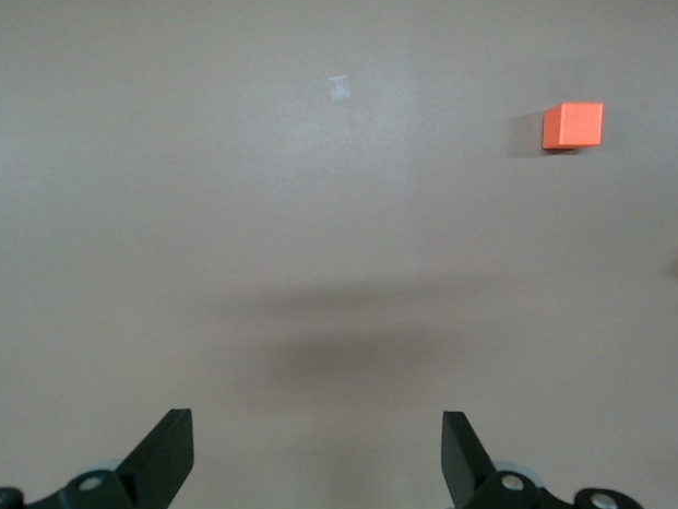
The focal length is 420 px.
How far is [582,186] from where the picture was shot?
55.5 centimetres

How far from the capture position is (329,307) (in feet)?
1.927

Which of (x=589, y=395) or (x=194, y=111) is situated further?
(x=589, y=395)

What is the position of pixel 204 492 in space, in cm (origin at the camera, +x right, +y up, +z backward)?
(-20.3, -35.9, -63.4)

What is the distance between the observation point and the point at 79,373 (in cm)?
61.2

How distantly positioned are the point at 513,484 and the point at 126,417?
2.148ft

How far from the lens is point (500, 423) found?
1.985 feet

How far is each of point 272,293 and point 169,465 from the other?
1.504ft

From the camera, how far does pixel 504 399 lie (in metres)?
0.600

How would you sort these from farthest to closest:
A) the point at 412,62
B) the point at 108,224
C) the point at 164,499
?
1. the point at 108,224
2. the point at 412,62
3. the point at 164,499

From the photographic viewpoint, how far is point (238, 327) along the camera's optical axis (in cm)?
59.5

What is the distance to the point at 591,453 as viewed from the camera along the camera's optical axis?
1.996ft

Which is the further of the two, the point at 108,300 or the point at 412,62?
the point at 108,300

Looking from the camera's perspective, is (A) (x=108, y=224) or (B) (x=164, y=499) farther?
(A) (x=108, y=224)

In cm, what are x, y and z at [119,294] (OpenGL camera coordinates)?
(-30.7, -5.6, -59.3)

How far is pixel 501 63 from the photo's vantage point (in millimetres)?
536

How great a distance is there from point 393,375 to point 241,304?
0.776 feet

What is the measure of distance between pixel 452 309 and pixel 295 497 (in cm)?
36.9

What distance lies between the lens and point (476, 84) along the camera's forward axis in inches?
21.28

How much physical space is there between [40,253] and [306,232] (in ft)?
1.214

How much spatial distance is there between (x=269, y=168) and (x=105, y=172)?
22.1 centimetres

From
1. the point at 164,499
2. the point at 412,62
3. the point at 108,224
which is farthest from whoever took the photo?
the point at 108,224

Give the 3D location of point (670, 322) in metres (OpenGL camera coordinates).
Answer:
(0.464, -0.095, -0.578)
